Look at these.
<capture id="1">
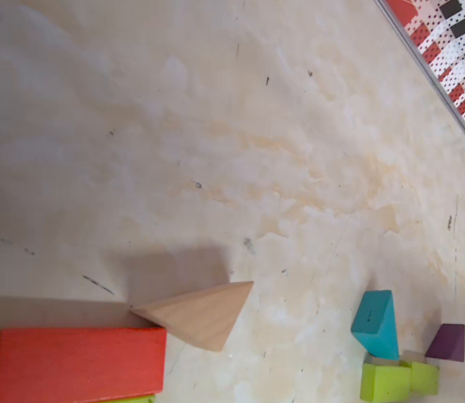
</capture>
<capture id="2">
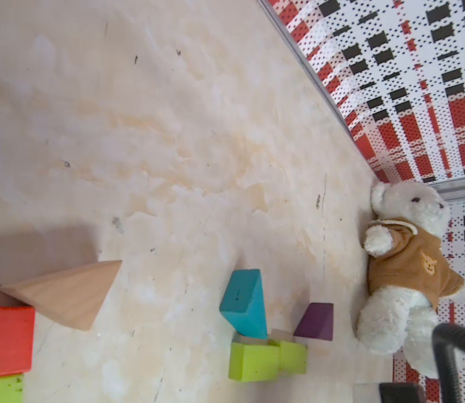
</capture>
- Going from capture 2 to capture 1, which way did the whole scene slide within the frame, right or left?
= right
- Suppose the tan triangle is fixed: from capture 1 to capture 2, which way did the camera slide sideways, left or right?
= right
